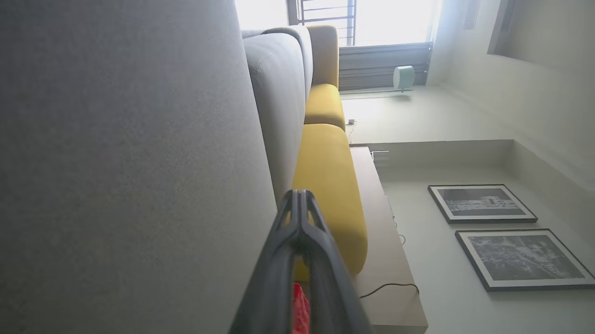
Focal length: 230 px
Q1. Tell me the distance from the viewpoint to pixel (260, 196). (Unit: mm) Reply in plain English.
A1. Pixel (260, 196) is at a depth of 417 mm.

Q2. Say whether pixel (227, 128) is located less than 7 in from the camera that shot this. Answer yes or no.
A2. no

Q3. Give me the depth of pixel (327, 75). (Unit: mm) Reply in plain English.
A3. Seen from the camera, pixel (327, 75) lies at a depth of 2838 mm.

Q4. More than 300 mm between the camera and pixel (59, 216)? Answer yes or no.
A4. no

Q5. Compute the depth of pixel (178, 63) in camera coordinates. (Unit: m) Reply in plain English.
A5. The camera sees pixel (178, 63) at a depth of 0.201 m.

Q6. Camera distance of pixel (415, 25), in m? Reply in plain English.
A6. Pixel (415, 25) appears at a camera distance of 3.408 m.

